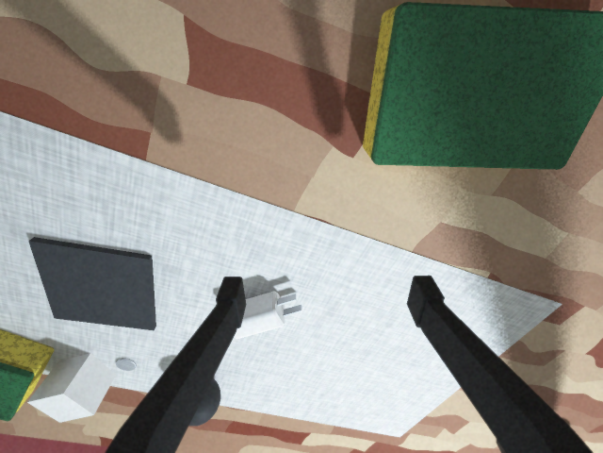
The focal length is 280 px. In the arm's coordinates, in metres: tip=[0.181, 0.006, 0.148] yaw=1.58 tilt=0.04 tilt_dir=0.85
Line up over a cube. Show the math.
Cube: at (73, 388)
Going straight down, the gripper lands at: (316, 216)
Gap right in the image ≈ -0.208 m
Gap up in the image ≈ -0.148 m
Image right, in the arm's axes = (cos(yaw), sin(yaw)) = (cos(1.58), sin(1.58)) = (-0.009, 1.000)
Image up, in the arm's axes = (-sin(yaw), cos(yaw)) = (-1.000, -0.009)
Move = gap right · image right + gap up · image up = -0.208 · (-0.009, 1.000) + (-0.148) · (-1.000, -0.009) = (0.150, -0.207) m
Target = tip + move = (0.181, 0.006) + (0.150, -0.207) = (0.331, -0.201) m
Length of the move = √(0.150² + (-0.207)²) = 0.256 m
Lined up to begin with (within 0.02 m)? 0.256 ≥ 0.02, so no
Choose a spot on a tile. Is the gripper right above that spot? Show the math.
Tile: at (96, 283)
Going straight down, the gripper lands at: (316, 216)
Gap right in the image ≈ -0.166 m
Gap up in the image ≈ -0.051 m
Image right, in the arm's axes = (cos(yaw), sin(yaw)) = (cos(1.58), sin(1.58)) = (-0.009, 1.000)
Image up, in the arm's axes = (-sin(yaw), cos(yaw)) = (-1.000, -0.009)
Move = gap right · image right + gap up · image up = -0.166 · (-0.009, 1.000) + (-0.051) · (-1.000, -0.009) = (0.052, -0.166) m
Target = tip + move = (0.181, 0.006) + (0.052, -0.166) = (0.233, -0.160) m
Length of the move = √(0.052² + (-0.166)²) = 0.174 m
Lined up (within 0.02 m)? 0.174 ≥ 0.02, so no
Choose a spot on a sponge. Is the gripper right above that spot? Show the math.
Sponge: at (482, 85)
Going straight down, the gripper lands at: (316, 216)
Gap right in the image ≈ 0.073 m
Gap up in the image ≈ 0.082 m
Image right, in the arm's axes = (cos(yaw), sin(yaw)) = (cos(1.58), sin(1.58)) = (-0.009, 1.000)
Image up, in the arm's axes = (-sin(yaw), cos(yaw)) = (-1.000, -0.009)
Move = gap right · image right + gap up · image up = 0.073 · (-0.009, 1.000) + 0.082 · (-1.000, -0.009) = (-0.083, 0.072) m
Target = tip + move = (0.181, 0.006) + (-0.083, 0.072) = (0.098, 0.078) m
Length of the move = √((-0.083)² + 0.072²) = 0.110 m
Lined up (within 0.02 m)? 0.110 ≥ 0.02, so no
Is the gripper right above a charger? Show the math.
Charger: at (266, 313)
Going straight down, the gripper lands at: (316, 216)
Gap right in the image ≈ -0.038 m
Gap up in the image ≈ -0.070 m
Image right, in the arm's axes = (cos(yaw), sin(yaw)) = (cos(1.58), sin(1.58)) = (-0.009, 1.000)
Image up, in the arm's axes = (-sin(yaw), cos(yaw)) = (-1.000, -0.009)
Move = gap right · image right + gap up · image up = -0.038 · (-0.009, 1.000) + (-0.070) · (-1.000, -0.009) = (0.070, -0.037) m
Target = tip + move = (0.181, 0.006) + (0.070, -0.037) = (0.251, -0.031) m
Length of the move = √(0.070² + (-0.037)²) = 0.079 m
Lined up (within 0.02 m)? 0.079 ≥ 0.02, so no
